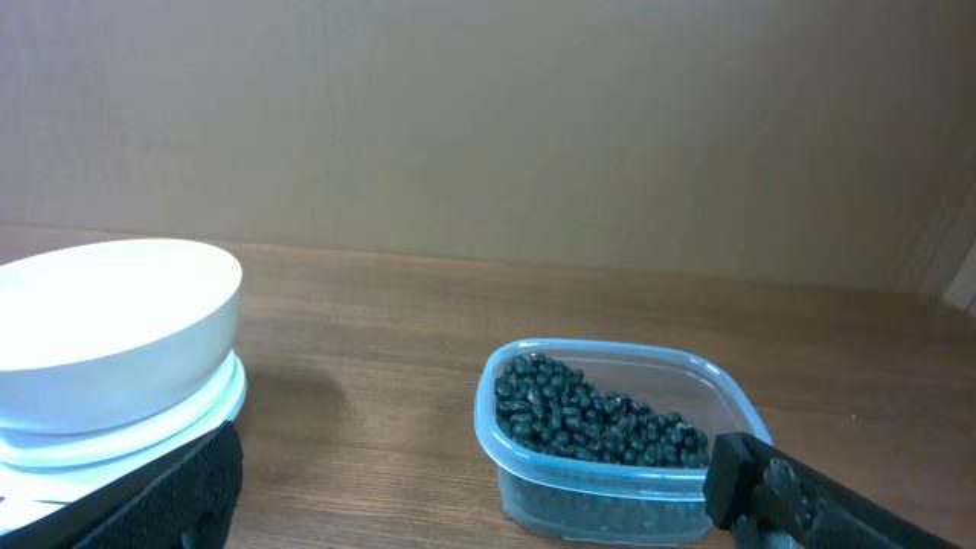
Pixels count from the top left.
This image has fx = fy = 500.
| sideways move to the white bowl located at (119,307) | left 27.7 centimeters |
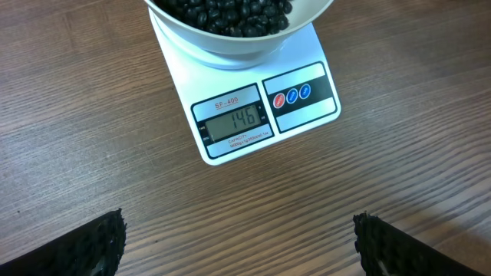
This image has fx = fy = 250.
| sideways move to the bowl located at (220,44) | left 1.7 centimeters |
